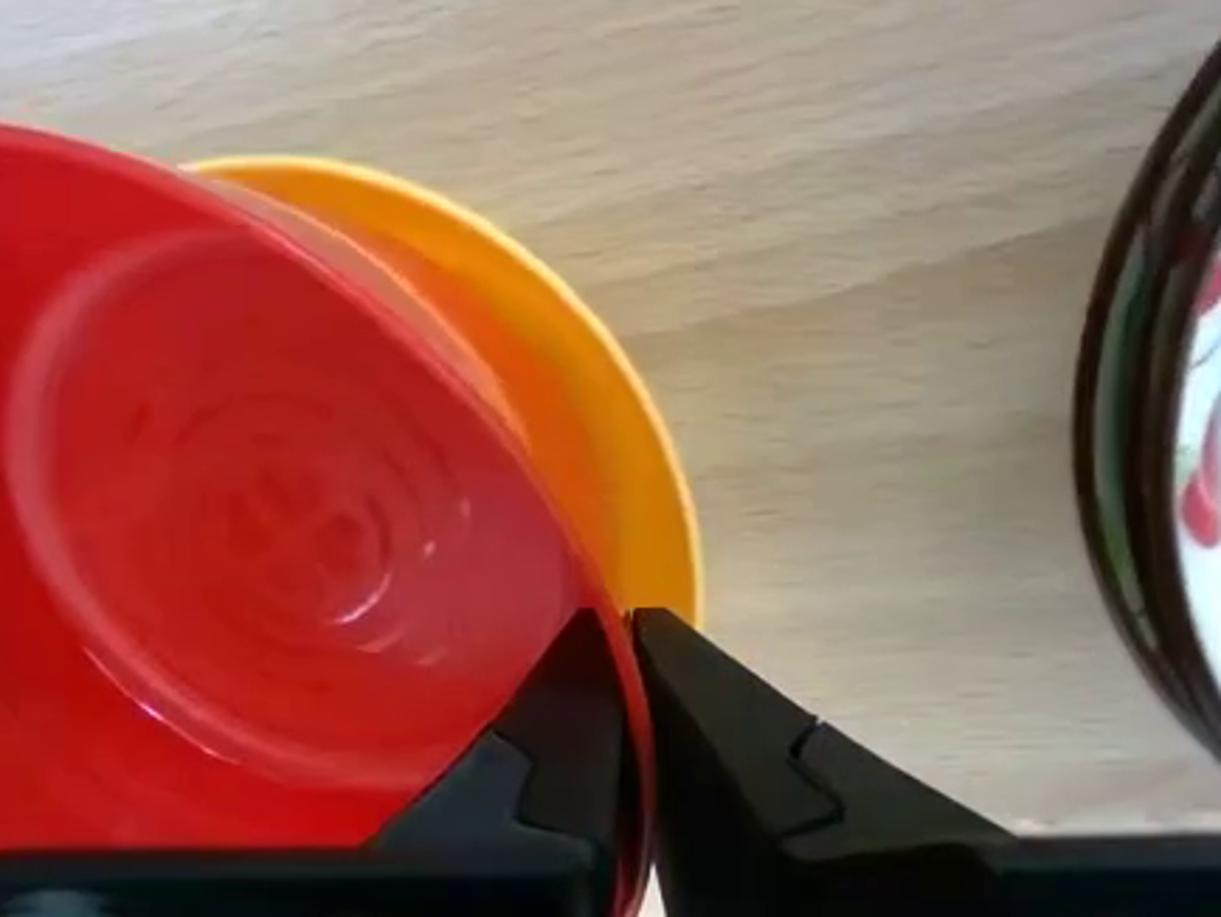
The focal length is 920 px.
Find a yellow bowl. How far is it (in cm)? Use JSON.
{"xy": [561, 369], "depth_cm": 16.2}
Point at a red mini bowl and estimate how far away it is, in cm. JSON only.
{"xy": [142, 479], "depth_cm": 13.9}
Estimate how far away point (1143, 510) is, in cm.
8.5
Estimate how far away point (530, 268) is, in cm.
16.0
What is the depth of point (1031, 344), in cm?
14.8
